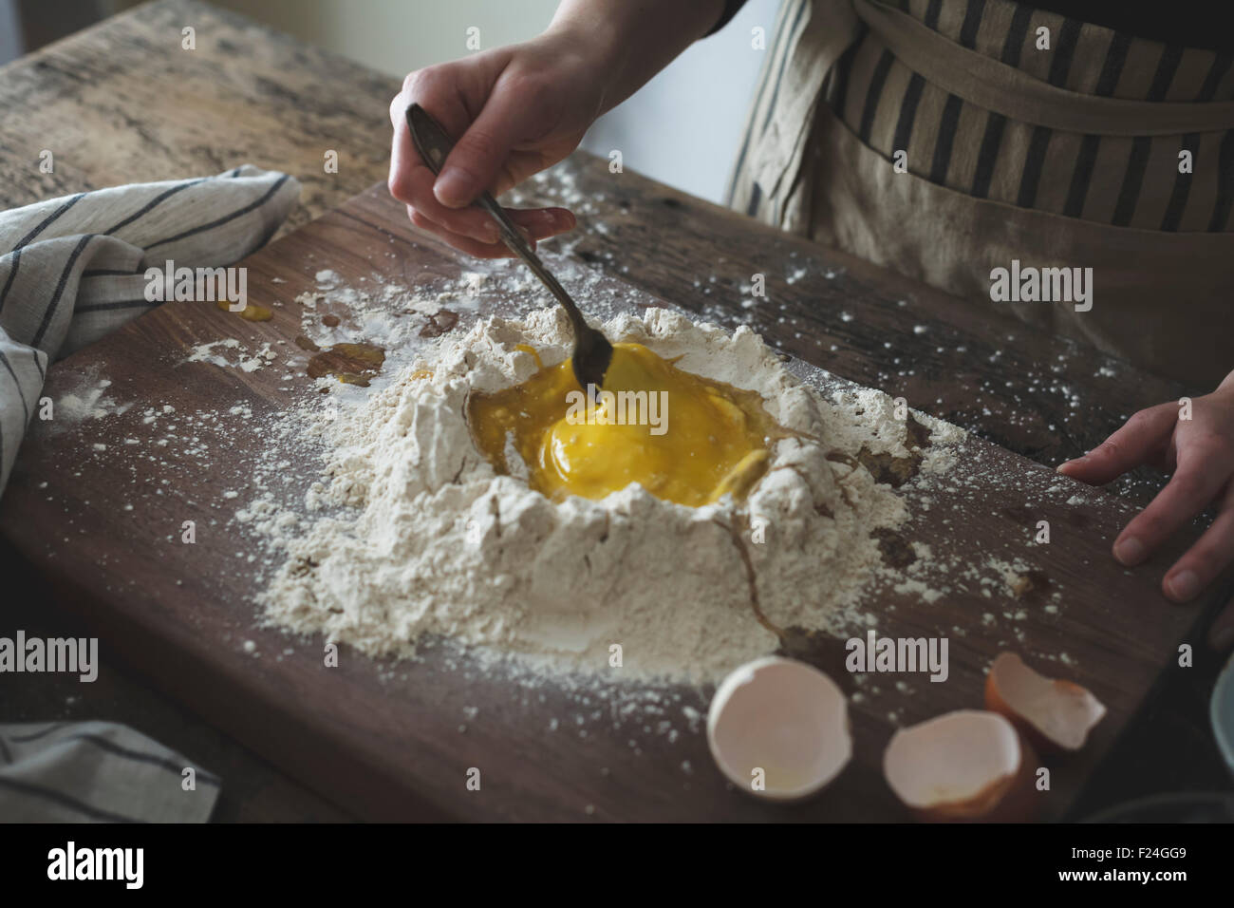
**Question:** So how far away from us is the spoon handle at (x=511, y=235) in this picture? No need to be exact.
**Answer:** 56 cm

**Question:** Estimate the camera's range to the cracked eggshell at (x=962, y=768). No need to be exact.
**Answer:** 46 cm

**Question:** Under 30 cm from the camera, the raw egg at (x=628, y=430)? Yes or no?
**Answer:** no

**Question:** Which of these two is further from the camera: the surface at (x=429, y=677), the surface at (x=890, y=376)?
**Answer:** the surface at (x=890, y=376)

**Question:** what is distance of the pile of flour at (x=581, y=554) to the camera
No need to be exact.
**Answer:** 50 cm

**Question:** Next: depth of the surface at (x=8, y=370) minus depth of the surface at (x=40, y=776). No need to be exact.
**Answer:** 9 cm

